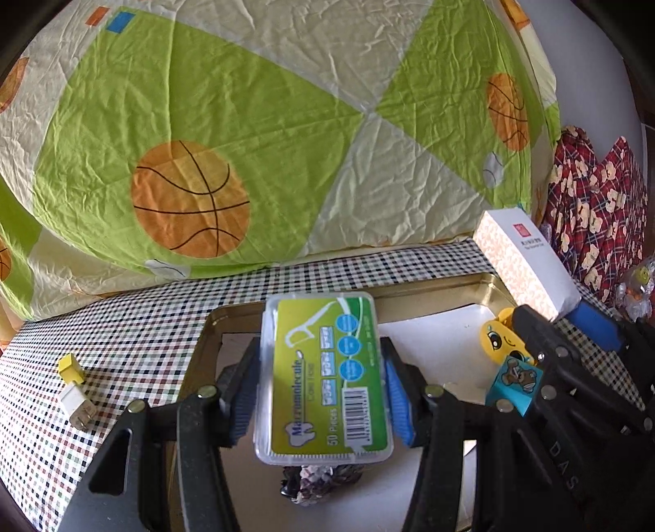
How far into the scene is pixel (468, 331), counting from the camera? Approximately 21.2 cm.
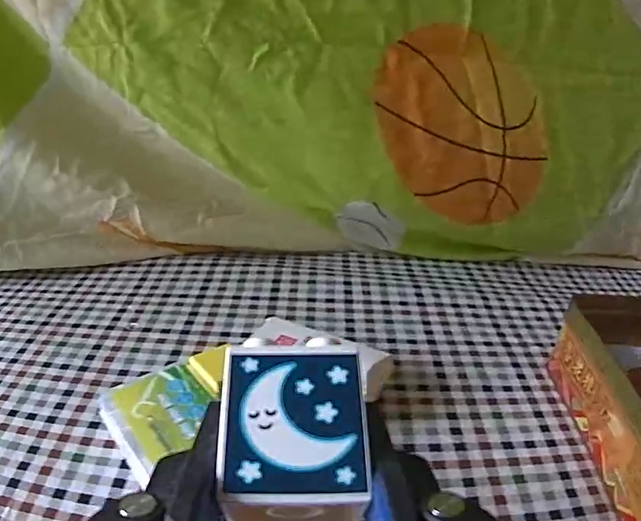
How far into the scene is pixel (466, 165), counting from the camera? Approximately 35.5 cm.
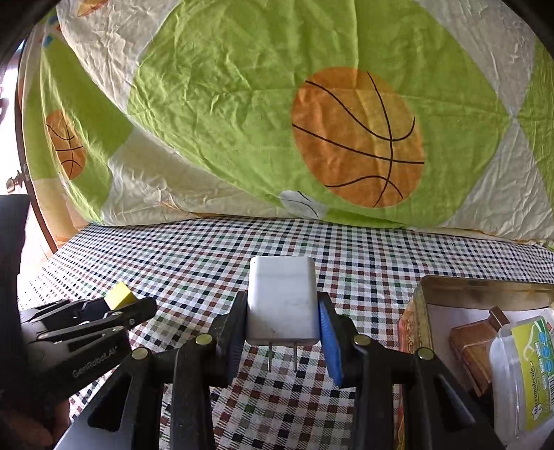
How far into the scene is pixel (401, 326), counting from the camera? Approximately 14.9 cm.
